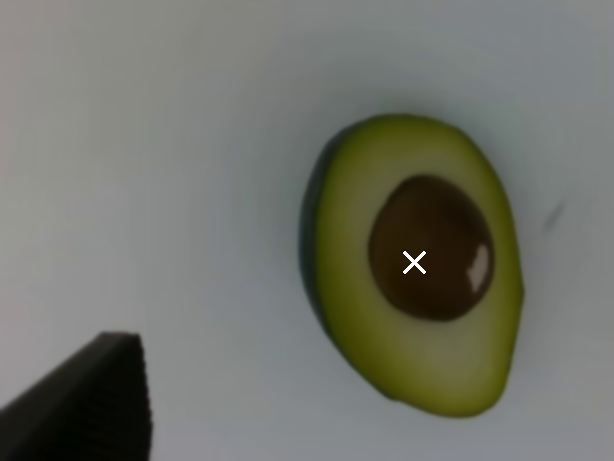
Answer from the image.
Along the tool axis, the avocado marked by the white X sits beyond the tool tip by 7 cm.
